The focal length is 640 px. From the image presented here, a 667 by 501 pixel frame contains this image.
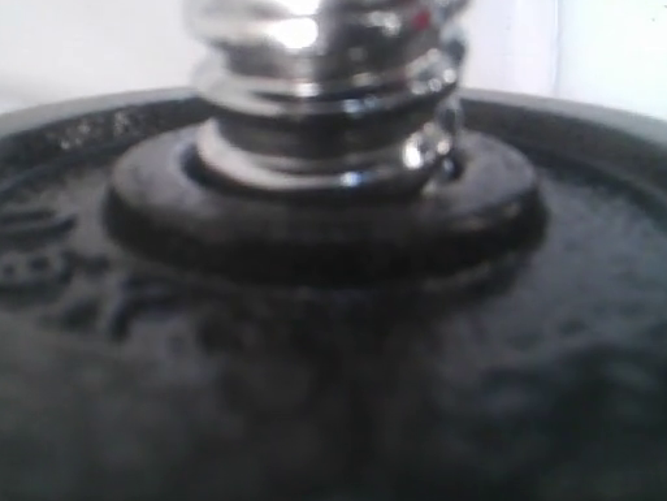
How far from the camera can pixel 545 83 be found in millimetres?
288

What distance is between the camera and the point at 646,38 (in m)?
0.31

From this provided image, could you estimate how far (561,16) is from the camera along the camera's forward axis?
0.30 m

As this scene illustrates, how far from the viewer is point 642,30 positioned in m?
0.31

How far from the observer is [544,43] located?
29.3cm

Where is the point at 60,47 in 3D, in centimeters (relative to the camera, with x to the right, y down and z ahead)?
(-10.4, -7.8, 23.8)

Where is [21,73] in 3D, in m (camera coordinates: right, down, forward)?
(-0.117, -0.066, 0.233)

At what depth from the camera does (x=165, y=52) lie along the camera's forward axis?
0.817 feet

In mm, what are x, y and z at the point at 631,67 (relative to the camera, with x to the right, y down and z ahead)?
(139, -86, 303)

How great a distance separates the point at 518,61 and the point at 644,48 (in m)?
0.07

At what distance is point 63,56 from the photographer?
0.24 meters

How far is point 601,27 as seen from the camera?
303 mm

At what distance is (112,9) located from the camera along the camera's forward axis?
24.5 centimetres
